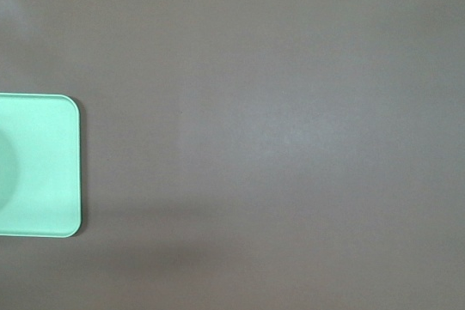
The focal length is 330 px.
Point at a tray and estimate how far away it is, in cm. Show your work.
Location: (27, 134)
Opposite edges: (15, 94), (15, 235)
Size in pixels = 235 − 94 = 141 px
True size ≈ 26.7 cm
Depth = focal length × true size / size in pixels = 330 × 26.7 / 141 = 62.5 cm
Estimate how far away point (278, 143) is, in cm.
61.3
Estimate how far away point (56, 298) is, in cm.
65.7
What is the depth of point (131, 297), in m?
0.65
